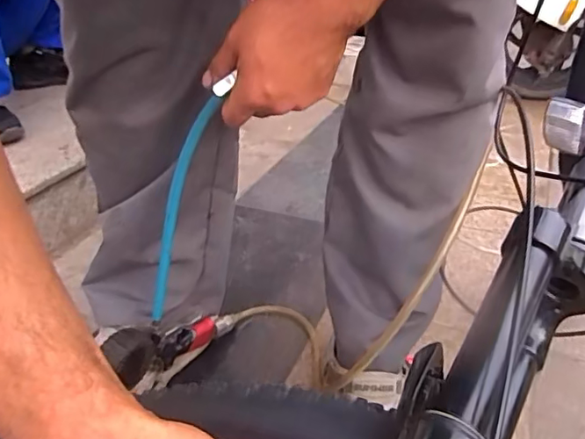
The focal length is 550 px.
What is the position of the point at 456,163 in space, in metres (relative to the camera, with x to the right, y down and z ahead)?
(0.150, -0.051, 0.501)

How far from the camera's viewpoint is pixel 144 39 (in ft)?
1.611

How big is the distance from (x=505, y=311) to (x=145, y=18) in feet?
1.240

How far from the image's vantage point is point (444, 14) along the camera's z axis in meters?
0.422

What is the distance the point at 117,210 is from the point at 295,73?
0.282 metres

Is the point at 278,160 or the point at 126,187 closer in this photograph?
the point at 126,187

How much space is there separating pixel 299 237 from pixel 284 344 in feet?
0.850

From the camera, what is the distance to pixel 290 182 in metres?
1.270

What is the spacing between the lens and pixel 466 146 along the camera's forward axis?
0.497m

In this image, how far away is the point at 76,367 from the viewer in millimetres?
257

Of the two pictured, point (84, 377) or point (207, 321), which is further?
point (207, 321)

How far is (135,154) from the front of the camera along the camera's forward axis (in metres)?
0.554

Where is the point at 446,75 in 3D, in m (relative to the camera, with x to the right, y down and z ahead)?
(0.125, -0.117, 0.443)

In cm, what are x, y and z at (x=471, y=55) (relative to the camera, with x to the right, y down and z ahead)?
(13.9, -12.7, 42.4)

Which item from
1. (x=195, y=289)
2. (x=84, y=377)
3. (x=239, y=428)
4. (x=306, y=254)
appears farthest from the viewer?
(x=306, y=254)

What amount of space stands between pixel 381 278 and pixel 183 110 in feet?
0.911

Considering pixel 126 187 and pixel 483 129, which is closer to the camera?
pixel 483 129

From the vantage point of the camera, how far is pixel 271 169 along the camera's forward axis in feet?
4.416

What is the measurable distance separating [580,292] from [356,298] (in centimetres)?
23.6

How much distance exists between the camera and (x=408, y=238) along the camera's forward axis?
1.779ft

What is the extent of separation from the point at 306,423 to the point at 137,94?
1.103 ft

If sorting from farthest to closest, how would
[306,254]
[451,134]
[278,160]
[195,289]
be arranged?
[278,160], [306,254], [195,289], [451,134]

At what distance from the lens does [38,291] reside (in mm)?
257
